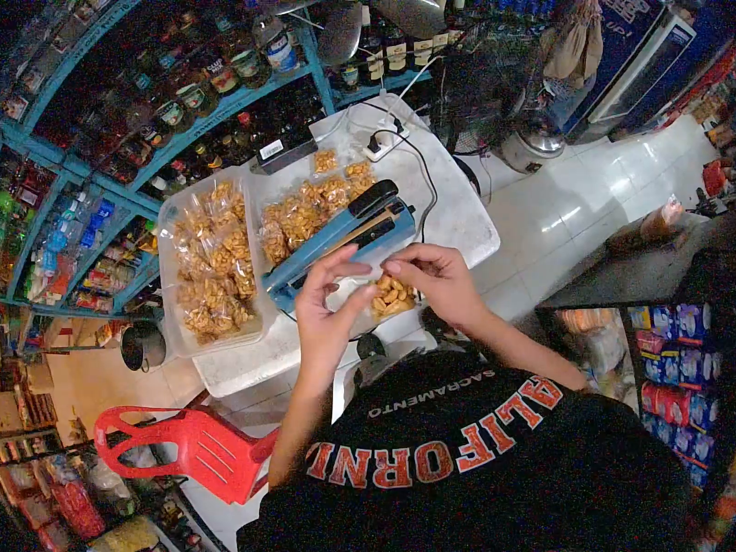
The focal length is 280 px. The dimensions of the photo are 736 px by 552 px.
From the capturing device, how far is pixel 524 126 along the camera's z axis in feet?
3.554

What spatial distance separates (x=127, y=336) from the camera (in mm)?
1250

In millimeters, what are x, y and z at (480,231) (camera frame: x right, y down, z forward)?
(223, -89, 526)

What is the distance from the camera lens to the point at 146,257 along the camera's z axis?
0.918 m

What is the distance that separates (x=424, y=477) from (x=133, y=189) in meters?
0.818

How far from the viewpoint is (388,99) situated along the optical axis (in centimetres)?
59.3

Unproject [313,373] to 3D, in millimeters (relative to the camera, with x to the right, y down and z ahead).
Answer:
(-51, 91, 251)

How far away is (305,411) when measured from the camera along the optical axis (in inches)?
9.94

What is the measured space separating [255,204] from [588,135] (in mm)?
1748

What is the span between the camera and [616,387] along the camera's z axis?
71.8 centimetres

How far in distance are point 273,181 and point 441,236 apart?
37.5 cm

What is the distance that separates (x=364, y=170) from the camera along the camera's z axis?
21.90 inches

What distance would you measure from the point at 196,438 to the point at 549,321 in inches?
61.57

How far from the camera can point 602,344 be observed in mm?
778

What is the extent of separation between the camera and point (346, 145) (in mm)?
581

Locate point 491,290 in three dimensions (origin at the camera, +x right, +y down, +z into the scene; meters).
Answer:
(0.560, 0.066, 1.196)
